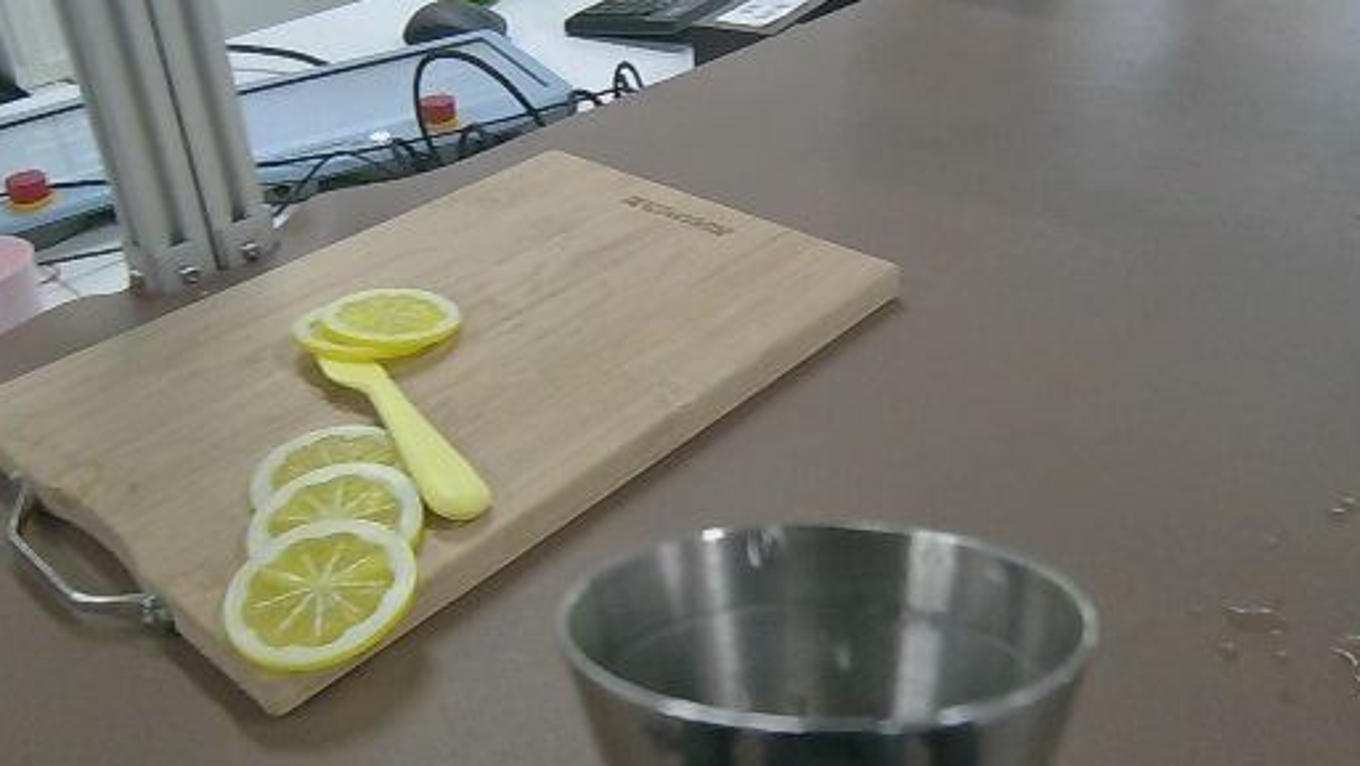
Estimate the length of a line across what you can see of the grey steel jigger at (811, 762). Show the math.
Physical size ≈ 3.9 cm
Opposite edges: (605, 762), (1045, 762)
Size in pixels = 1045 - 605 = 440 px
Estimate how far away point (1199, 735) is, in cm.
35.4
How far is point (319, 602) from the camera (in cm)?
38.1
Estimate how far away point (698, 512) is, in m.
0.45
